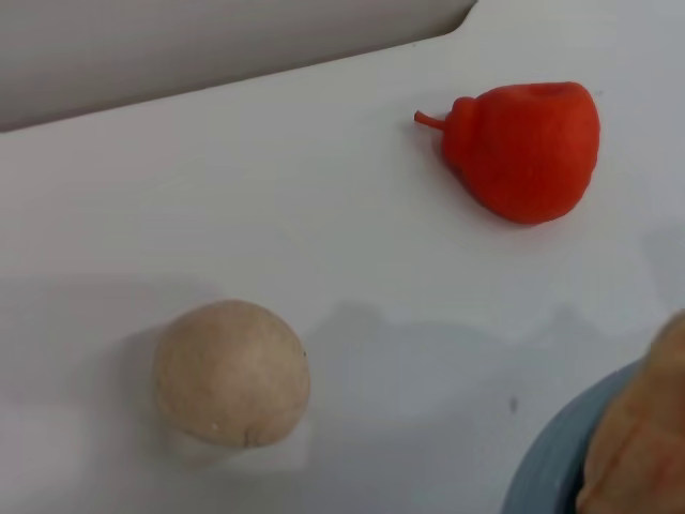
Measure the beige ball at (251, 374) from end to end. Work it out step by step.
Actual size ≈ 5.9 cm
Edge pixels: (155, 374), (308, 374)
Size in the image = 308 − 155 = 153 px
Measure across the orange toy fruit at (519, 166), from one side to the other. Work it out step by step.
Actual size ≈ 7.7 cm
Edge pixels: (498, 88), (535, 223)
Size in the image = √((535 − 498)² + (223 − 88)²) = 140 px
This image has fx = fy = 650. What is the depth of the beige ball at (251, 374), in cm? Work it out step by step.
Distance = focal length × actual size / size in the image = 650 × 5.9 / 153 = 25.1 cm
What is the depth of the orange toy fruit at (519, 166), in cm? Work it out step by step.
Distance = focal length × actual size / size in the image = 650 × 7.7 / 140 = 35.8 cm
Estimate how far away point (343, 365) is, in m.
0.307
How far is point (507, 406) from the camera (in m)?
0.322
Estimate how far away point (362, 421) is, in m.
0.297
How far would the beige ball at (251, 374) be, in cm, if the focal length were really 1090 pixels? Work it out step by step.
Distance = focal length × actual size / size in the image = 1090 × 5.9 / 153 = 42.0 cm
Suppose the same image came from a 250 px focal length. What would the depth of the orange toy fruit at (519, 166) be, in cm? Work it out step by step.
Distance = focal length × actual size / size in the image = 250 × 7.7 / 140 = 13.8 cm
